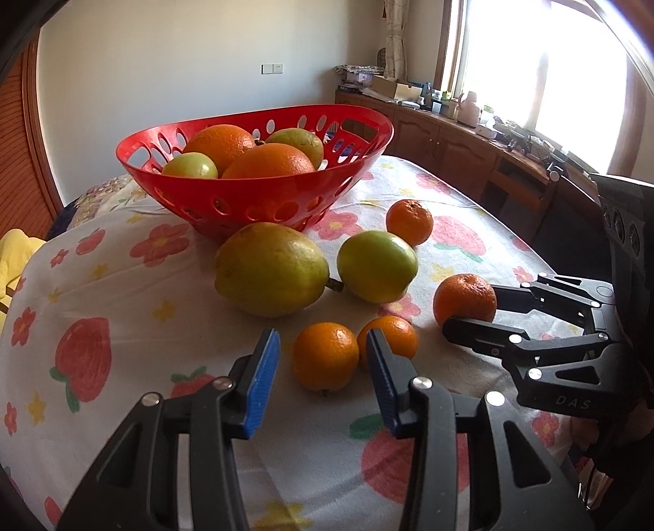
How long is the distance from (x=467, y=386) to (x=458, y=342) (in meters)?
0.03

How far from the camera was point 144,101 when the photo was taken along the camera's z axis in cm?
113.0

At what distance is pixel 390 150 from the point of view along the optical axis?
5.102 feet

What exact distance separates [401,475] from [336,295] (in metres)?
0.13

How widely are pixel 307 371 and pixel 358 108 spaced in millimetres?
258

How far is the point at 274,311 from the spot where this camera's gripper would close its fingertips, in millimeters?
31

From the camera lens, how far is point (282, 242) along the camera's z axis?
0.437 ft

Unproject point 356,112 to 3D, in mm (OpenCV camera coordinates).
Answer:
(35, -173, 234)

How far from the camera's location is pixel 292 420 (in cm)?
11.6

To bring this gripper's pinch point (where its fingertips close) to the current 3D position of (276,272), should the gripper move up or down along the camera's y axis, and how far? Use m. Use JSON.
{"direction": "up", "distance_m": 0.034}

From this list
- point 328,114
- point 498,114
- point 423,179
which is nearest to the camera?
point 328,114

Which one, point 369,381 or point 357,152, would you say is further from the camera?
point 357,152

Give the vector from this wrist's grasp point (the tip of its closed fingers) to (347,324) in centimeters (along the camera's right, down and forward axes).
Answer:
(1.6, 0.1, 3.3)

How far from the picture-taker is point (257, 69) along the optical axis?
4.569 feet

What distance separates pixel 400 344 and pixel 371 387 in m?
0.03

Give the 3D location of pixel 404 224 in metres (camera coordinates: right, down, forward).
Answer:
(0.069, -0.040, 0.207)

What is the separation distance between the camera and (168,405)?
0.06 m

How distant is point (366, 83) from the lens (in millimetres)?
1551

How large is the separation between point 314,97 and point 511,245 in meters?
2.12

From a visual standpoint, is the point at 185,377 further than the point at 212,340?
No

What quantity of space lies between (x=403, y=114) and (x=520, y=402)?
1687 mm

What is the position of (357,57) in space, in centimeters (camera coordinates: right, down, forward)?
(28.6, -188.1, 159.8)

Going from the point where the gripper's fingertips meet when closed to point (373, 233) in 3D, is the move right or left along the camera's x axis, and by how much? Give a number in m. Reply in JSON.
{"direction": "right", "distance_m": 0.032}

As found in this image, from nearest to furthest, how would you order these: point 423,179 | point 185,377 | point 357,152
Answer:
1. point 185,377
2. point 357,152
3. point 423,179

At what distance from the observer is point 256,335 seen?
0.15 metres

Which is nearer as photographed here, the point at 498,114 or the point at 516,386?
the point at 516,386

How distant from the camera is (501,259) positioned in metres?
0.23
